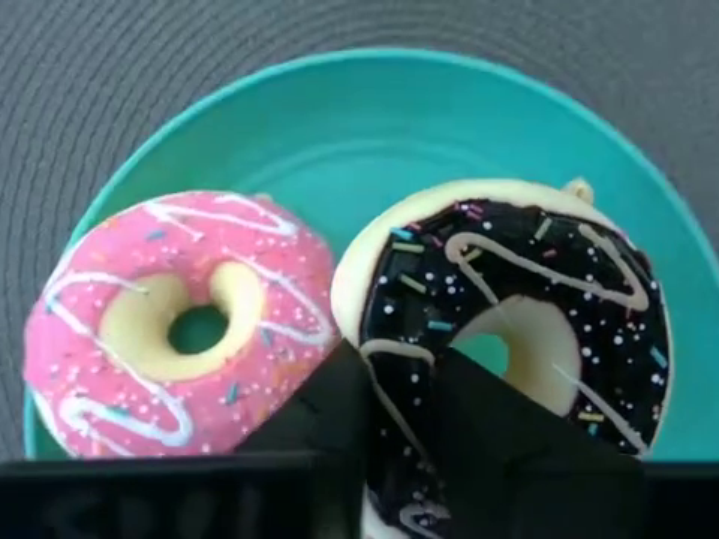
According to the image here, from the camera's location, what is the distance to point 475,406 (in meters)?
0.074

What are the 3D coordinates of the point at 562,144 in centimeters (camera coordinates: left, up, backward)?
(-6.1, 3.8, -14.7)

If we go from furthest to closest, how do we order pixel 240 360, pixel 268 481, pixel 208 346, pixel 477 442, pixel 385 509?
1. pixel 208 346
2. pixel 240 360
3. pixel 385 509
4. pixel 477 442
5. pixel 268 481

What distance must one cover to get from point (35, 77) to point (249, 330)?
139mm

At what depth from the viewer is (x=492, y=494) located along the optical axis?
66 millimetres

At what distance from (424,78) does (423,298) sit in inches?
3.50

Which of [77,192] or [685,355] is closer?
[685,355]

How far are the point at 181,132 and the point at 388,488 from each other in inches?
4.57

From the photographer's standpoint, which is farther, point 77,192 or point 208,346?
point 77,192

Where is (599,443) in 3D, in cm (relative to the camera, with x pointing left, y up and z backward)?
(-3.2, -2.3, -6.4)

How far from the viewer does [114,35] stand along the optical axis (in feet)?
0.587

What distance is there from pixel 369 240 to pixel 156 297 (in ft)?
0.206

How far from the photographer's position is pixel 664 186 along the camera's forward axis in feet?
0.451

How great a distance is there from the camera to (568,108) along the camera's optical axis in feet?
0.464

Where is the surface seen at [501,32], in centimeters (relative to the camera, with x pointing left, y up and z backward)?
(-5.1, 8.6, -17.5)

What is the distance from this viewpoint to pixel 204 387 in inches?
4.33

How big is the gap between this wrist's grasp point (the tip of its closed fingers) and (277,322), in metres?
0.032

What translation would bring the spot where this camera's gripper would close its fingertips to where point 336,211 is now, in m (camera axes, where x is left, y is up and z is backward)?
(0.017, 0.039, -0.051)

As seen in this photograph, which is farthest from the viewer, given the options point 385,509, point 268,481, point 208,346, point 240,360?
point 208,346

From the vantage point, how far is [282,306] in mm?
121

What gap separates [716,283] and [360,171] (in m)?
0.109

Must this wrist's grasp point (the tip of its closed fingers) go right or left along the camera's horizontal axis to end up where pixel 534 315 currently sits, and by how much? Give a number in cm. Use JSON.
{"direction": "right", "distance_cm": 2.5}

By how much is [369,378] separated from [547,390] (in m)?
0.039

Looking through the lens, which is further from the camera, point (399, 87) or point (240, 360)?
point (399, 87)

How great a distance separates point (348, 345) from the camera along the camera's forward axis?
0.098 m

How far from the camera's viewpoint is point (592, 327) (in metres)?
0.097

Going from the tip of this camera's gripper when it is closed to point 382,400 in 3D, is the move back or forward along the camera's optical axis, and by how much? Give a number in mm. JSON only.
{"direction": "back", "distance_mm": 20}
